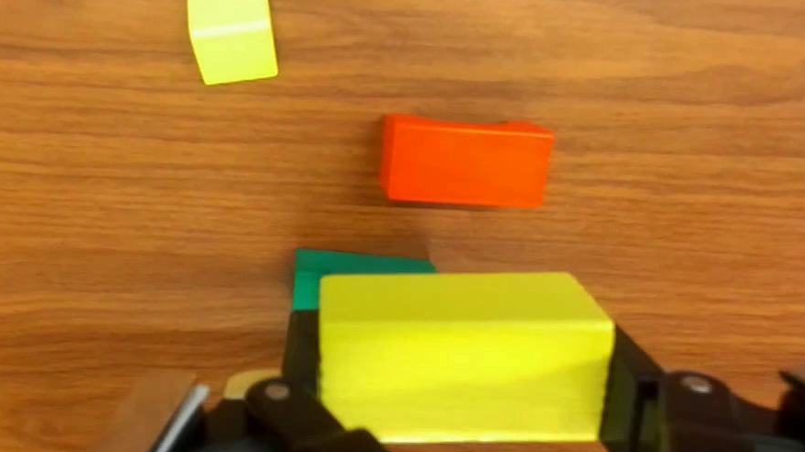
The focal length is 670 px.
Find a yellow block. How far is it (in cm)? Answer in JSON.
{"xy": [465, 355], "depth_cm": 14.2}
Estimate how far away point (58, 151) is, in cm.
27.1
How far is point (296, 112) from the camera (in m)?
0.271
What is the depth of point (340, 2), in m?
0.259
